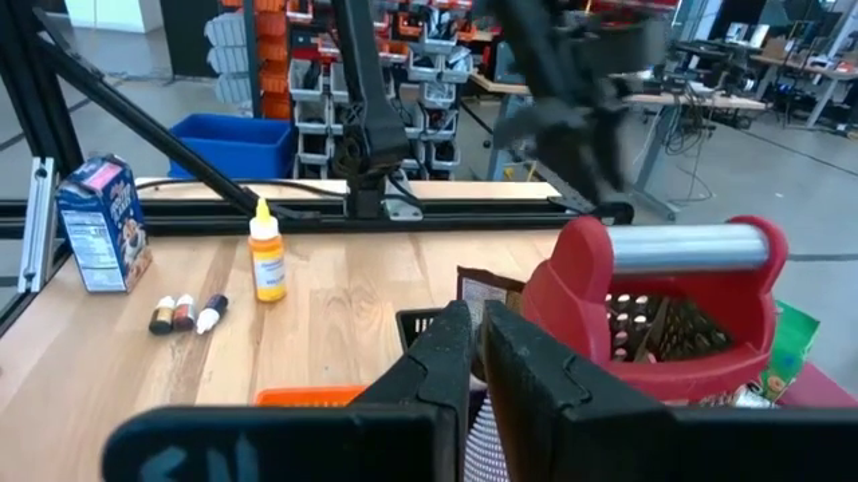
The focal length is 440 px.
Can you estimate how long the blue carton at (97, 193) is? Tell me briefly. 13.8 cm.
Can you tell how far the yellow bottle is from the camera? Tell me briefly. It's roughly 44.3 cm from the lens.
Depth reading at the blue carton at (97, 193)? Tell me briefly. About 40.8 cm.
